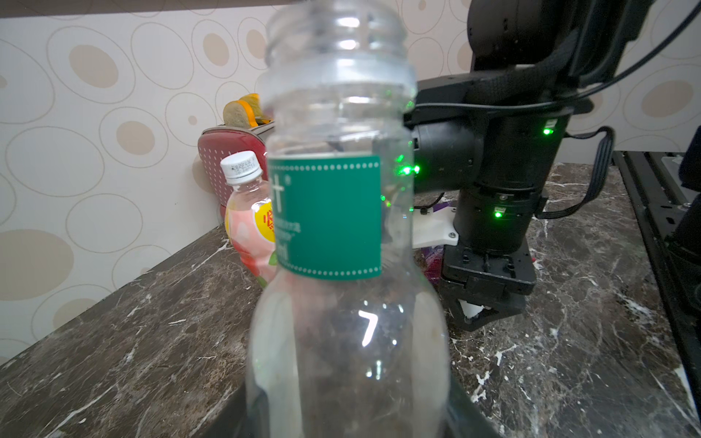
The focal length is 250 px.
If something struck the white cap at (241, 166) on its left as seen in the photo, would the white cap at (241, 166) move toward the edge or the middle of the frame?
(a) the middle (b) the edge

a

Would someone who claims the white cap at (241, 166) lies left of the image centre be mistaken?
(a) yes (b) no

b

